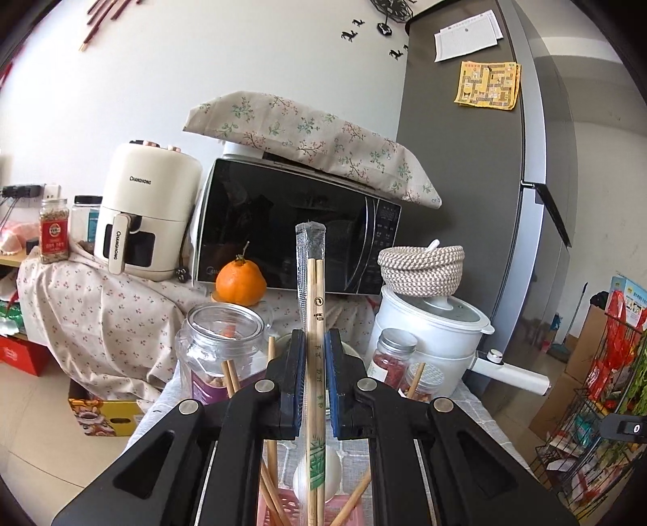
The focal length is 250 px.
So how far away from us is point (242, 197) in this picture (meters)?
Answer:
0.443m
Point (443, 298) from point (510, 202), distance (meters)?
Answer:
0.336m
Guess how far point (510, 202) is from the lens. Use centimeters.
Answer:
46.9cm
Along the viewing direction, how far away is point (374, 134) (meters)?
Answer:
0.493m
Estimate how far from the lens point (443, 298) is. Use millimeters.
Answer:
437mm
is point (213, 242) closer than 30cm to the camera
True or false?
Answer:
false
